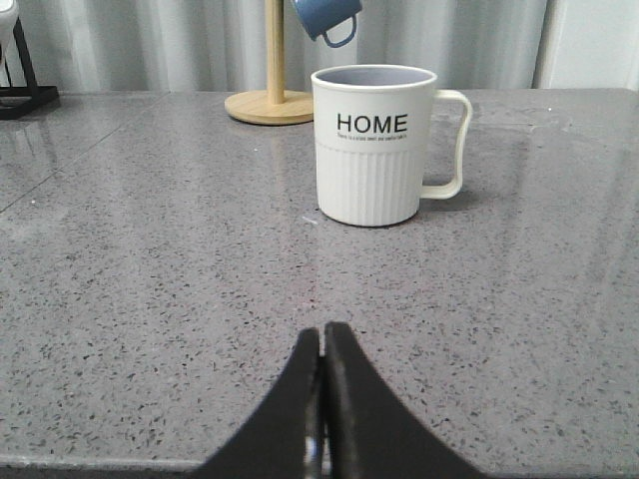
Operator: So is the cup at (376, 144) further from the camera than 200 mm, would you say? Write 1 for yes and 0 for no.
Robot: 1
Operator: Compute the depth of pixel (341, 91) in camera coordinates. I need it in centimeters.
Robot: 30.3 cm
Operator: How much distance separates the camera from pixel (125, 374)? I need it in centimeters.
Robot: 22.1 cm
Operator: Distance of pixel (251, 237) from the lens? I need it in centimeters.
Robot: 33.4 cm
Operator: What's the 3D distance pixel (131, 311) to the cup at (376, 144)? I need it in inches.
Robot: 6.9 in
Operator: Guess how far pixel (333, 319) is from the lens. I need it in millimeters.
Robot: 254 mm
